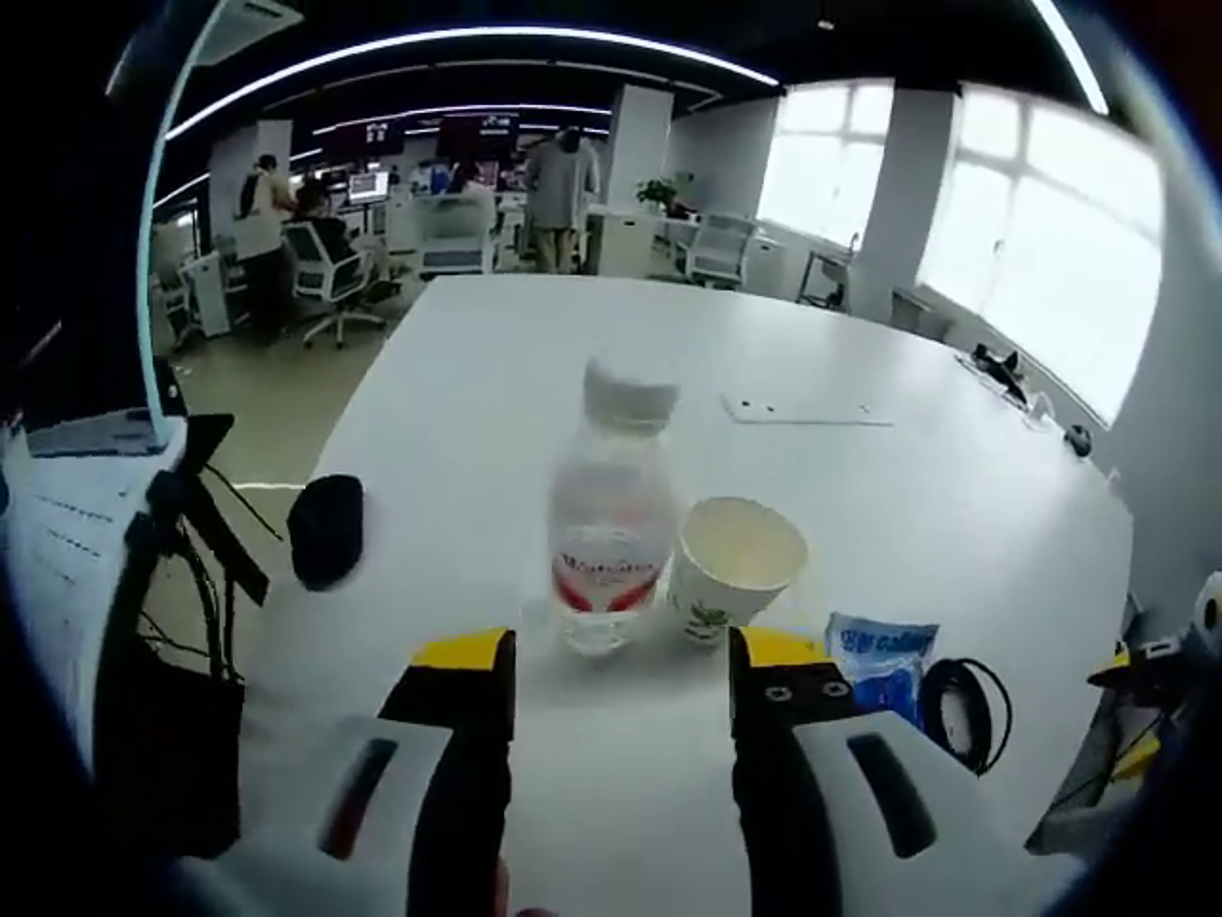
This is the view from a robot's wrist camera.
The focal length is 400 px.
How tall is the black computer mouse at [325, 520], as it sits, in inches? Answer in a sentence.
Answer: It's 1.3 in tall.
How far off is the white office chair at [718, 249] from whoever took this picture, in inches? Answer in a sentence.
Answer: Its depth is about 110.8 in.
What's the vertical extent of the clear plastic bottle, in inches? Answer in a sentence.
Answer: It's 6.9 in tall.
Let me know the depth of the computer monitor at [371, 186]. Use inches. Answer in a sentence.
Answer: It's 85.0 in away.
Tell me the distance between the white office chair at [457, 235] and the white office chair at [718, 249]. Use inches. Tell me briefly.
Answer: 76.6 in or so.
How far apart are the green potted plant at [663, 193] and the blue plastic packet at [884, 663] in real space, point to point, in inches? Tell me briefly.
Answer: Roughly 146.2 in in a straight line.
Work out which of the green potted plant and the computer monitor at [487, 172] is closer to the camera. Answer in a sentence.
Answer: The computer monitor is closer to the camera.
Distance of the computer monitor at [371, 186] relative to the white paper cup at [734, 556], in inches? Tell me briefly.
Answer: Around 140.1 in, point to point.
